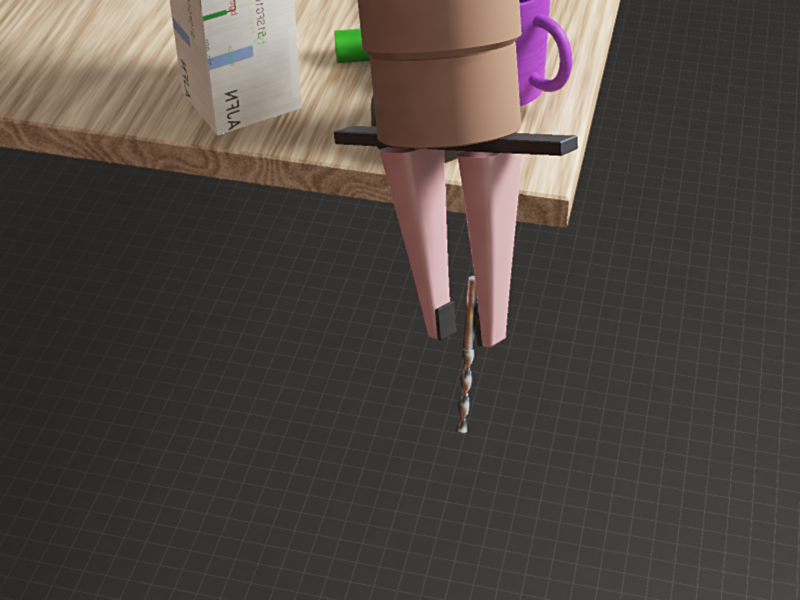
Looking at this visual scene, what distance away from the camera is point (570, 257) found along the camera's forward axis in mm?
2114

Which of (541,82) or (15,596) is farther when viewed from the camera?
(15,596)

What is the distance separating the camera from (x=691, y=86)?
244.7 centimetres

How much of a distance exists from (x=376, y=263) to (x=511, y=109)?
1.540 metres

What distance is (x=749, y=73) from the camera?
2.475 metres

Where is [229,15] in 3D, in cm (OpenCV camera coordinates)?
(-12.4, -20.7, 100.1)

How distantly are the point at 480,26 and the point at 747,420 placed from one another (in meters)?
1.418

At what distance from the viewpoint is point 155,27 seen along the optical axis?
1.178 metres

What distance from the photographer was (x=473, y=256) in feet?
1.932

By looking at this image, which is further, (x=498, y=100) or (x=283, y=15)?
(x=283, y=15)

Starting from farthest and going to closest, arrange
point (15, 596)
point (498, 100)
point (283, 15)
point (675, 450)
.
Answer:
point (675, 450) > point (15, 596) > point (283, 15) > point (498, 100)

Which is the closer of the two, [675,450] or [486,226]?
[486,226]

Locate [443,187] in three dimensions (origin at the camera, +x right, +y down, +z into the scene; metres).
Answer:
(0.019, -0.050, 0.611)

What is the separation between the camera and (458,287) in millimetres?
2066

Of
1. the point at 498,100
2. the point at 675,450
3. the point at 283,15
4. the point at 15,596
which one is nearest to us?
the point at 498,100

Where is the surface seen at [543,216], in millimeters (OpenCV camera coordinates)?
(107, -62, 1021)

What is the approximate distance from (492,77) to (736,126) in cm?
189.1

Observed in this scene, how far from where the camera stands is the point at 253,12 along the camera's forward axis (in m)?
1.010

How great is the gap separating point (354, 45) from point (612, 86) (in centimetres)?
140.5

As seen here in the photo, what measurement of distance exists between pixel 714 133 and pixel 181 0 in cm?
149.7

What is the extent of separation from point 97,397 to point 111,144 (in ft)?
2.935

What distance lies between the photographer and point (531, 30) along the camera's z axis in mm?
1044

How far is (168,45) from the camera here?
3.798 feet
